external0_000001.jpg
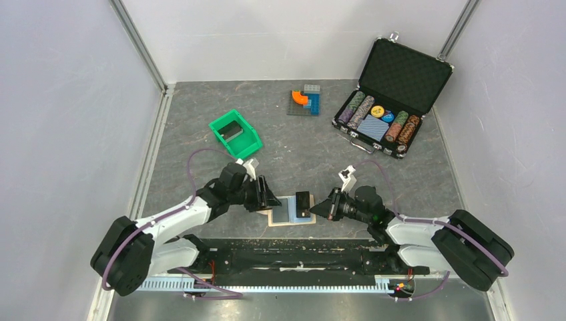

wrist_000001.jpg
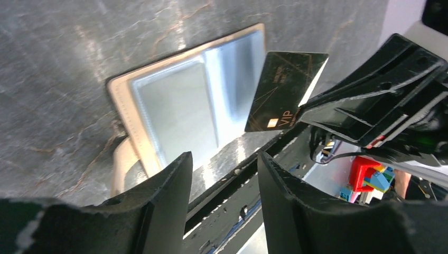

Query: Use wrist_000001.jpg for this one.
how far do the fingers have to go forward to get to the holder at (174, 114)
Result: Approx. 3.8 cm.
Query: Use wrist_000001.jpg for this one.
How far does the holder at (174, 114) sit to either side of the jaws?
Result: Best guess: 3.8 cm to the left.
